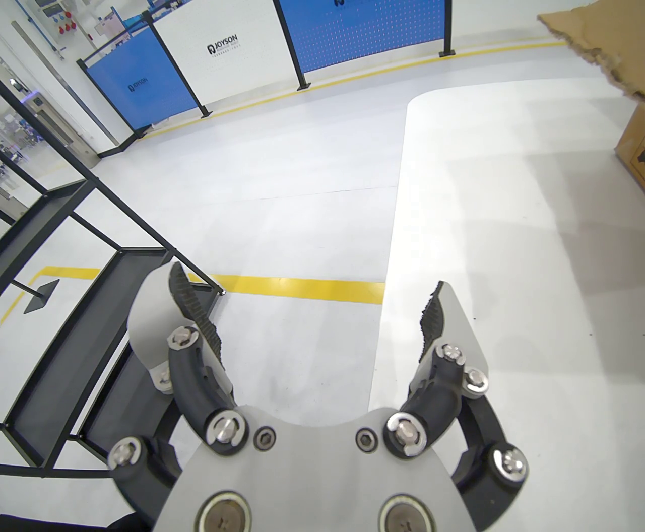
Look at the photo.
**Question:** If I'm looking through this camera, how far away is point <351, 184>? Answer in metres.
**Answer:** 1.344 m

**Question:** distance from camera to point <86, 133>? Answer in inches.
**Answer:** 122.5 in

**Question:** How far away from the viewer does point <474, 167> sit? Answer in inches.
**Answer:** 12.5 in

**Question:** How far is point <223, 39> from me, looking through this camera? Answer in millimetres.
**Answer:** 2260 mm

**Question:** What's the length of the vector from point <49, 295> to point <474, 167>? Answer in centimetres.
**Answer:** 253.4 cm

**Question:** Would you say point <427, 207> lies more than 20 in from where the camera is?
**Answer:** No

